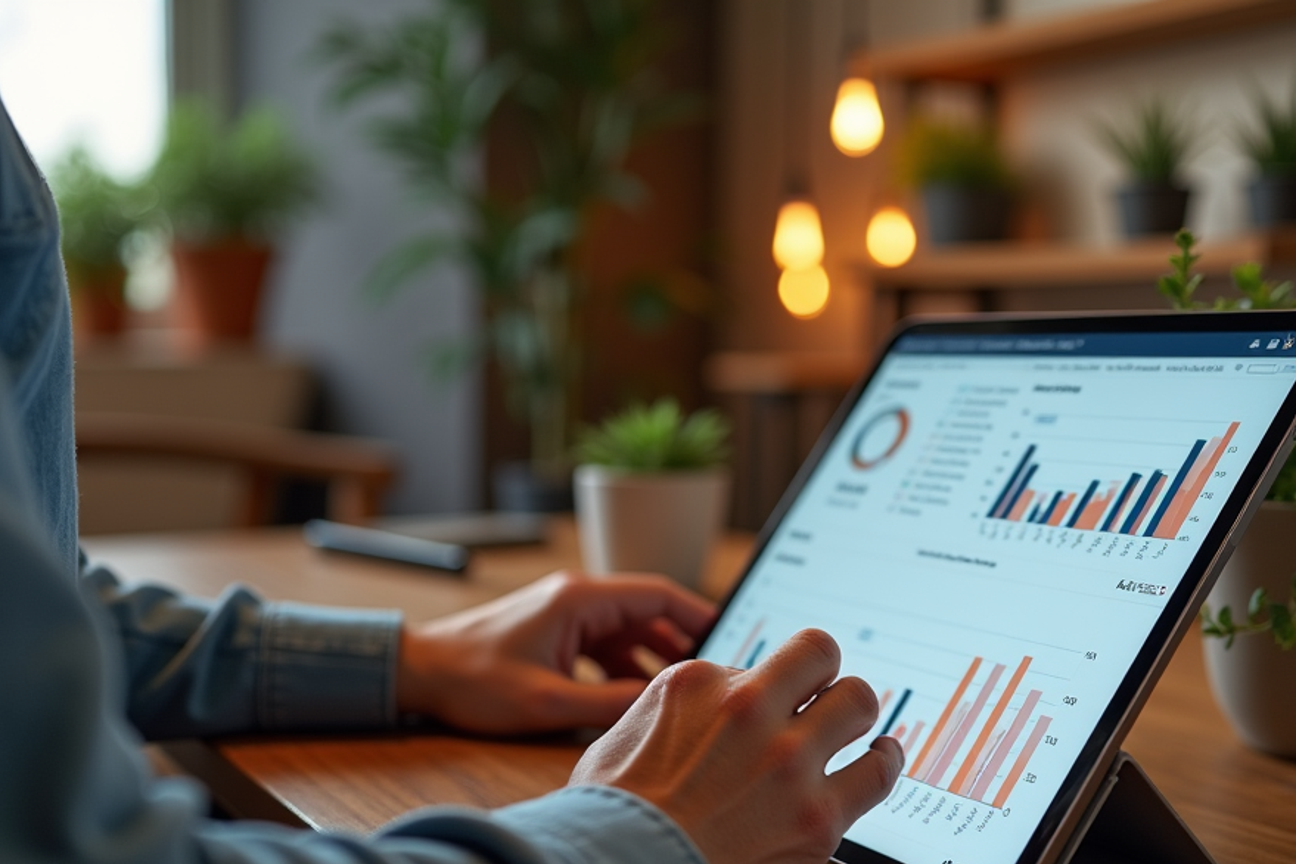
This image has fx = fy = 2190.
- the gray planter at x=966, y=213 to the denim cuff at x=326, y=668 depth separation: 163.6 cm
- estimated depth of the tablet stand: 86.5 cm
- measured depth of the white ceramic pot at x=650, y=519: 139.8 cm
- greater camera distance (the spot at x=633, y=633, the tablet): The spot at x=633, y=633
